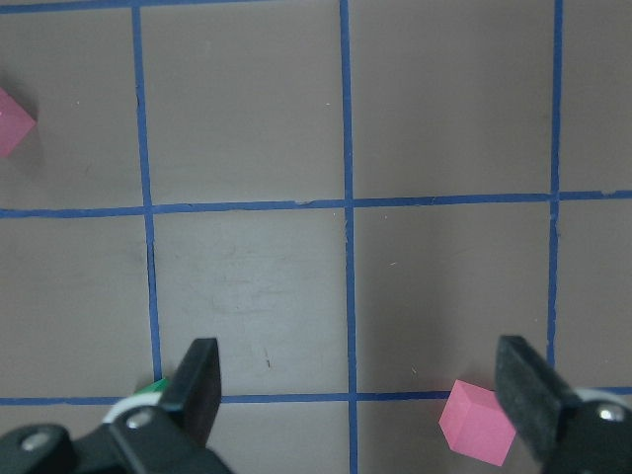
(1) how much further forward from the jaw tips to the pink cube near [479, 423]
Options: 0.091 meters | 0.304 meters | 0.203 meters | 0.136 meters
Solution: 0.304 meters
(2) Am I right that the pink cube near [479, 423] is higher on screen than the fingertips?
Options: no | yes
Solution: no
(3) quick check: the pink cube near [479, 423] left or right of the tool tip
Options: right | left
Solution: right
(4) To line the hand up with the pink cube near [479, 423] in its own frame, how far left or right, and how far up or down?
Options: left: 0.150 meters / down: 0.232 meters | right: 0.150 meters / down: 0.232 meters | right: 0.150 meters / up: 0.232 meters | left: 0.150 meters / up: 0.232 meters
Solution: right: 0.150 meters / down: 0.232 meters
